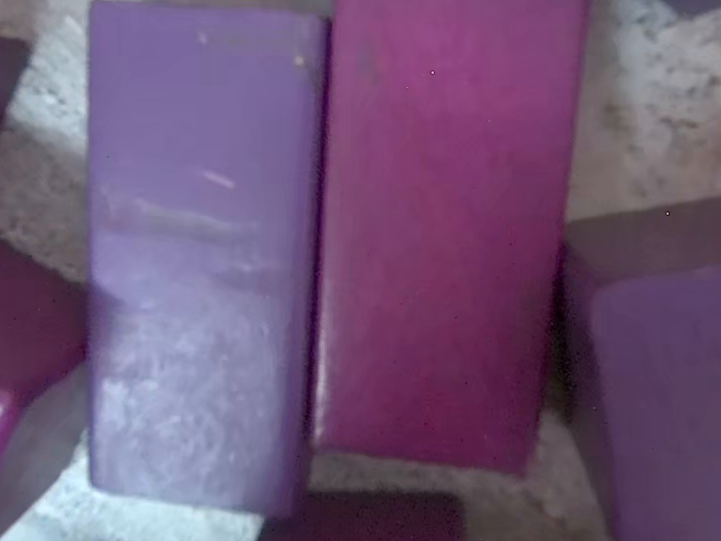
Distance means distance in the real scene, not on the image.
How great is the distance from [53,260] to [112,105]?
0.032m

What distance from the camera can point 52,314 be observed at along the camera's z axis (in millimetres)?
91

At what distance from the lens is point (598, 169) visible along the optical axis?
0.090 metres

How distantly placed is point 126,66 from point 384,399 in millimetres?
49

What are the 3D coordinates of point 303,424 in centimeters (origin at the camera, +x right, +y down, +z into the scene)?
(-0.7, 1.8, 8.9)

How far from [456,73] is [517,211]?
0.64 inches

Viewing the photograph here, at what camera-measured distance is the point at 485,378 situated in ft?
0.272

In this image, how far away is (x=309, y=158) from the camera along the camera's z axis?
0.260 feet

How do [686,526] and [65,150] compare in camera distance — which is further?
[65,150]

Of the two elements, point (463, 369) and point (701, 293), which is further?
point (463, 369)

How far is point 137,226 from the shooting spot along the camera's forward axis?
0.275 ft

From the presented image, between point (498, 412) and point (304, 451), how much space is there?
0.026 meters

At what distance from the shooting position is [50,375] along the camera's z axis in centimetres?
8.2

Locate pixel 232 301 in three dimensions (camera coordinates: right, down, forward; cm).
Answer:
(-1.6, 0.3, 8.5)

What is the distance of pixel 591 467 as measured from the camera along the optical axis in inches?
3.14

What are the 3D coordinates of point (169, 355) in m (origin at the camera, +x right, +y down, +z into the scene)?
(-0.025, 0.010, 0.088)

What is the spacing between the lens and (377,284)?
8.2cm

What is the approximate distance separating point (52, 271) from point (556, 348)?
0.074 m

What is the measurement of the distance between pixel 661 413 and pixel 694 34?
0.154 feet

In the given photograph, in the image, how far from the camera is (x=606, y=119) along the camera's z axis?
0.088 m
